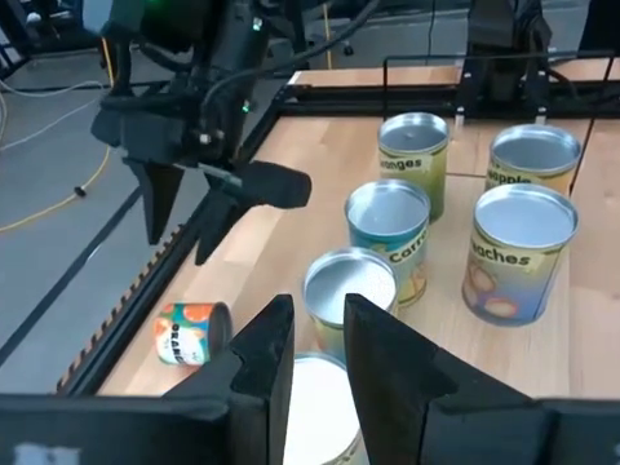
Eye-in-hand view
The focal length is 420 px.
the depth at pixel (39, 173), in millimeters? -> Approximately 2637 mm.
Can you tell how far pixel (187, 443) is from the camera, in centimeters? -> Approximately 3.5 cm.
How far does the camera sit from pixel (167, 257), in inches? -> Approximately 21.1 in.
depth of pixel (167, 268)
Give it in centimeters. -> Approximately 52.7 cm.
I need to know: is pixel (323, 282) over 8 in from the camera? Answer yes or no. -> Yes.
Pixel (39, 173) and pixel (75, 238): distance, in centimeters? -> Approximately 91.0 cm.
